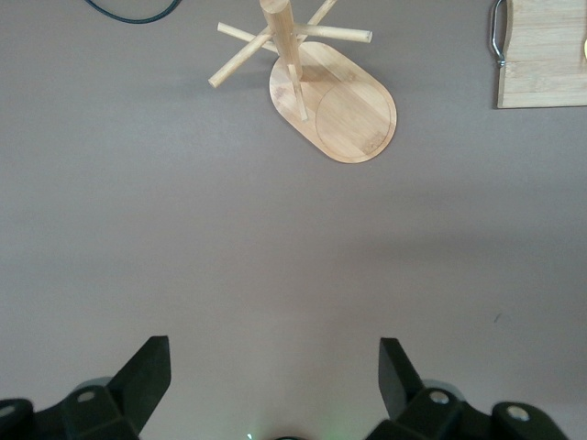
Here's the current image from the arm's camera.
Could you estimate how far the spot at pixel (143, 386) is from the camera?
12.6 centimeters
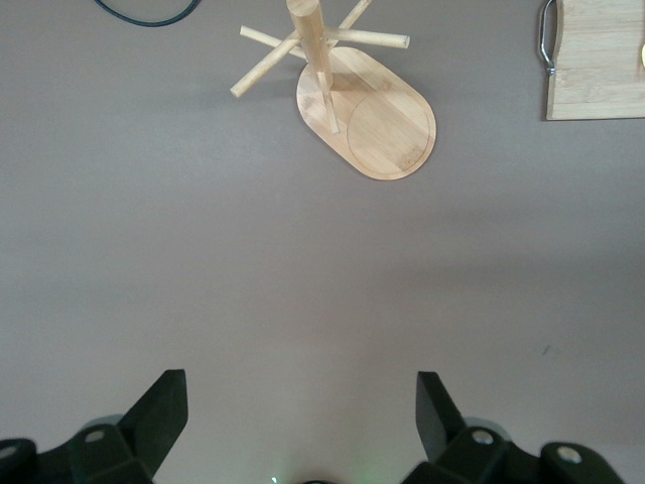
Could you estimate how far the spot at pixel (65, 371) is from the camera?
67.7 centimeters
